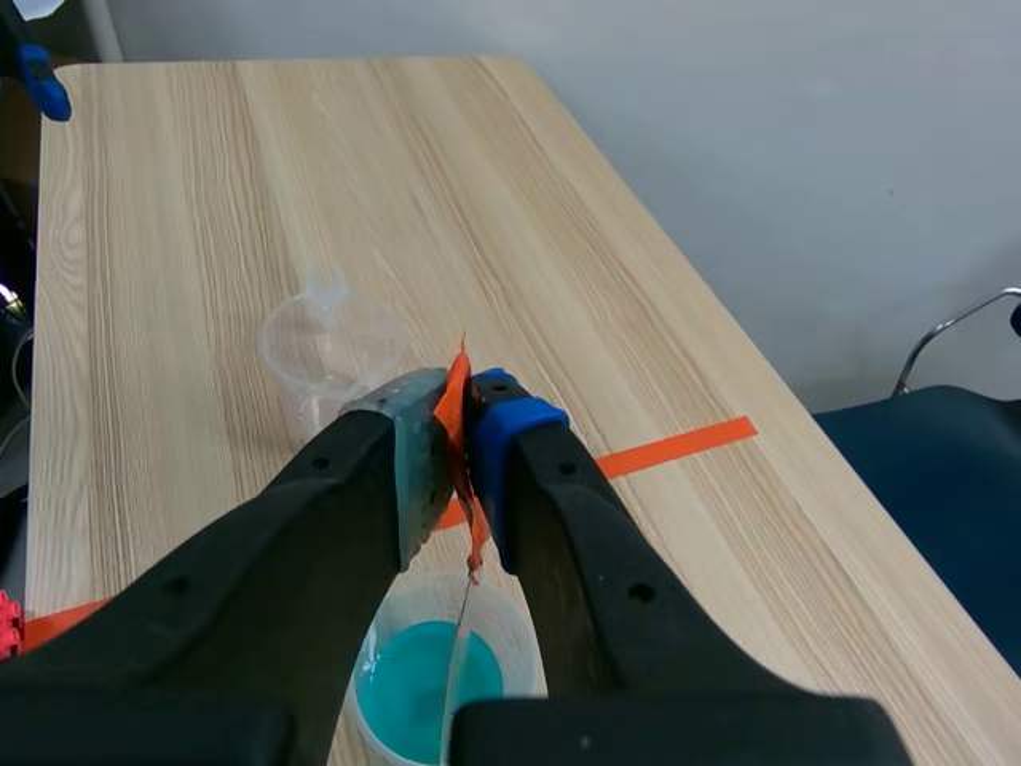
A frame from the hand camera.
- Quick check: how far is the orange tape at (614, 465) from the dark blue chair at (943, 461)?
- Approximately 0.652 m.
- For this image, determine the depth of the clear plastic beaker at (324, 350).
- Approximately 0.517 m.
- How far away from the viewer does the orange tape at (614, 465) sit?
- Approximately 0.494 m.
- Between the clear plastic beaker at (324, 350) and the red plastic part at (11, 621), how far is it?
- Approximately 0.265 m.
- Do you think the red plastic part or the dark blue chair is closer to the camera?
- The red plastic part.
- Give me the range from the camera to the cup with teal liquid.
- Approximately 0.370 m.
